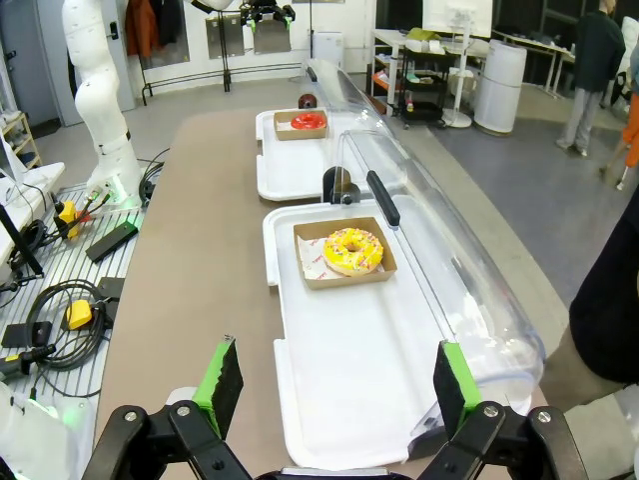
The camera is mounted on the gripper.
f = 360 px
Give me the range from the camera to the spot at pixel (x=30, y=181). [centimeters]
roughly 99.6 centimeters
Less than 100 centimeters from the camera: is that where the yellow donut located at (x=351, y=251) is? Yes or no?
yes
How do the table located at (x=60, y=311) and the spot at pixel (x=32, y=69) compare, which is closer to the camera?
the table located at (x=60, y=311)
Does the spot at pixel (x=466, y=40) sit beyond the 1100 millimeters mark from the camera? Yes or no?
yes
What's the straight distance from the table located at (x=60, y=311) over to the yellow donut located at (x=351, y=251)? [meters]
roughly 0.673 meters
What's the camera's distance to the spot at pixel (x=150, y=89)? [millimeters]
roughly 3812 millimeters
